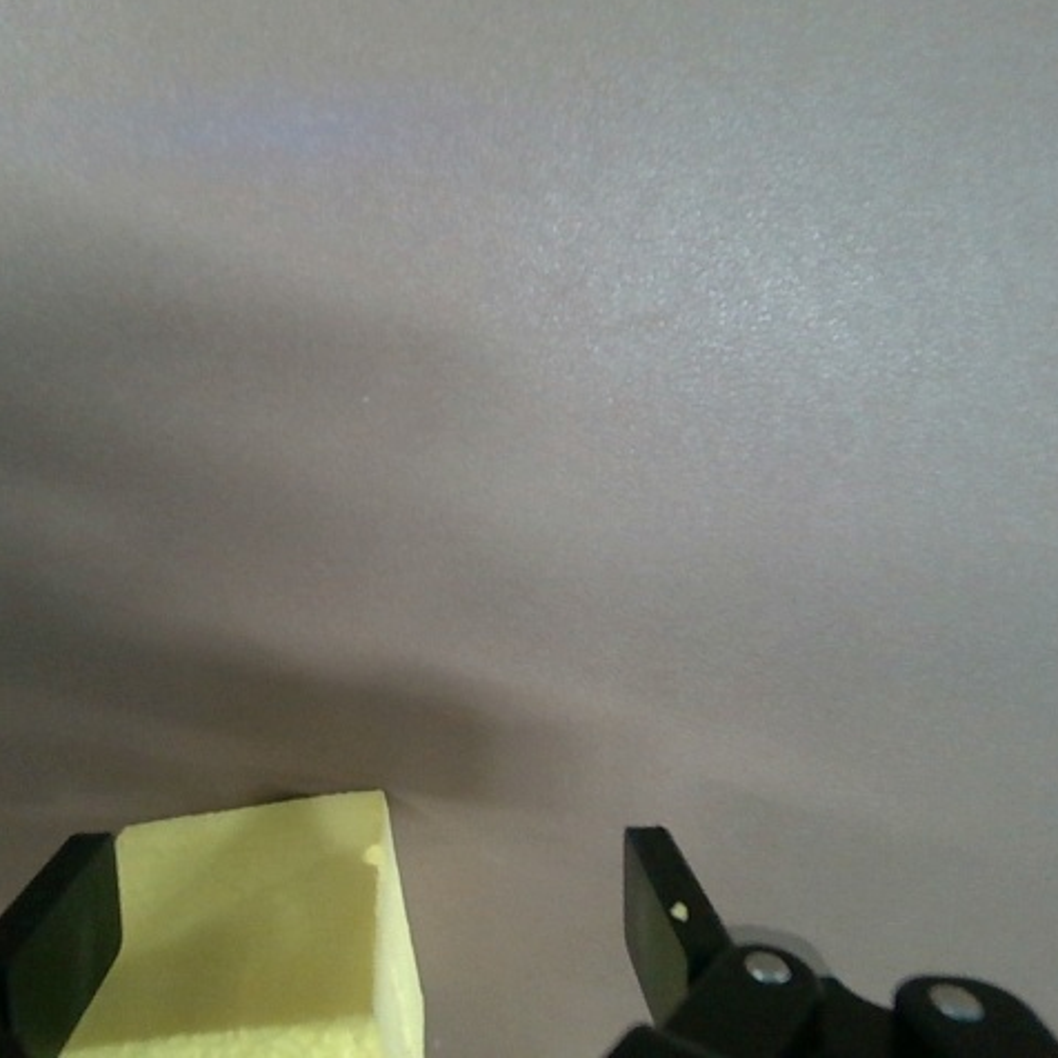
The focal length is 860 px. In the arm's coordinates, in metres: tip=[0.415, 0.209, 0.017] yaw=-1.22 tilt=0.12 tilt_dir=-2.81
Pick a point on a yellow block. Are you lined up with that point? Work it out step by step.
Yellow block: at (270, 947)
Spot straight below the gripper: (373, 841)
Offset right in the picture ≈ -0.016 m
Offset up in the picture ≈ -0.002 m
Picture right, in the arm's axes = (cos(yaw), sin(yaw)) = (cos(-1.22), sin(-1.22)) = (0.344, -0.939)
Picture up, in the arm's axes = (-sin(yaw), cos(yaw)) = (0.939, 0.344)
Move = offset right × picture right + offset up × picture up = -0.016 × (0.344, -0.939) + (-0.002) × (0.939, 0.344) = (-0.007, 0.014) m
New position = tip + move = (0.415, 0.209) + (-0.007, 0.014) = (0.408, 0.223) m
Distance to move = √((-0.007)² + 0.014²) = 0.016 m
Lined up (within 0.02 m)? 0.016 < 0.02, so yes
